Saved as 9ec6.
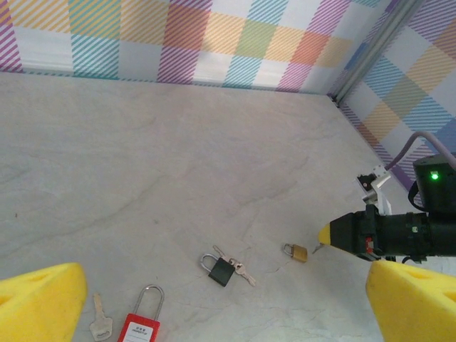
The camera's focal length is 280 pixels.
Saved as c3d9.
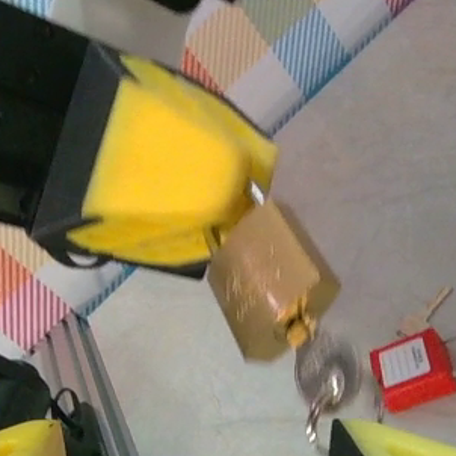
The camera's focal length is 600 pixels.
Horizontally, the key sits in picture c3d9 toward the right.
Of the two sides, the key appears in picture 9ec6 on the left.
